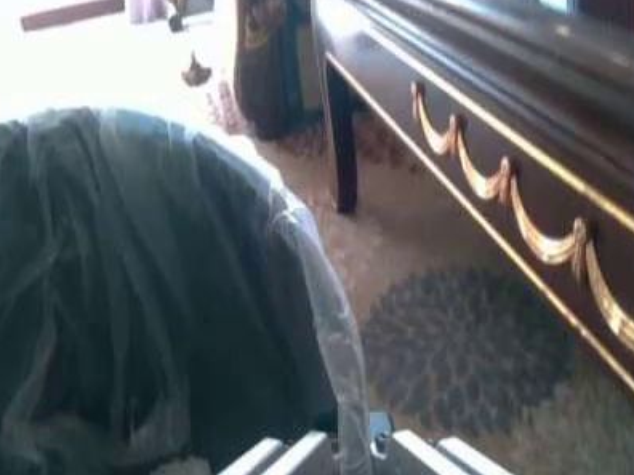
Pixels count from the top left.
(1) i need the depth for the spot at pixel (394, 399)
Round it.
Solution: about 85 cm
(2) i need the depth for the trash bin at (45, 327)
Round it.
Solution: about 23 cm
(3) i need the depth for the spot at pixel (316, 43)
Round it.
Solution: about 123 cm
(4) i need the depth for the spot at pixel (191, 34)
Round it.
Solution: about 293 cm
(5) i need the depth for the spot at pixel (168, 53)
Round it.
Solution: about 272 cm
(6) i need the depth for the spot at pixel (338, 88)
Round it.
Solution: about 120 cm
